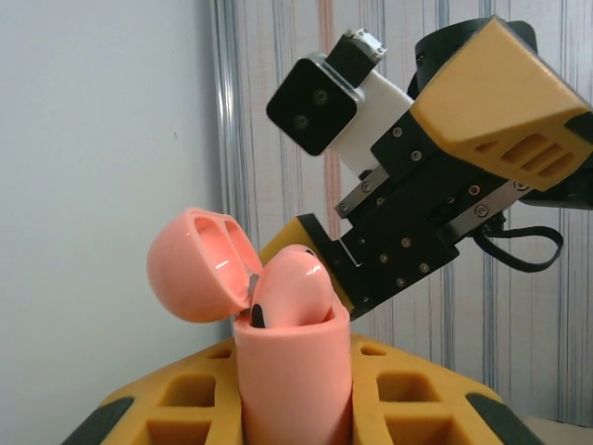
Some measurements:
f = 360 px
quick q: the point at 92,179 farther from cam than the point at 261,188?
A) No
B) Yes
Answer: A)
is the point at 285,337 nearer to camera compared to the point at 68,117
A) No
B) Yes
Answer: B)
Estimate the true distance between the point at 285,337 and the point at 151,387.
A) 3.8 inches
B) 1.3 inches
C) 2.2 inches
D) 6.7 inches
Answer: B)
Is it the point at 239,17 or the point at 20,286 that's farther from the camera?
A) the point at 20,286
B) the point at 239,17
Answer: B)
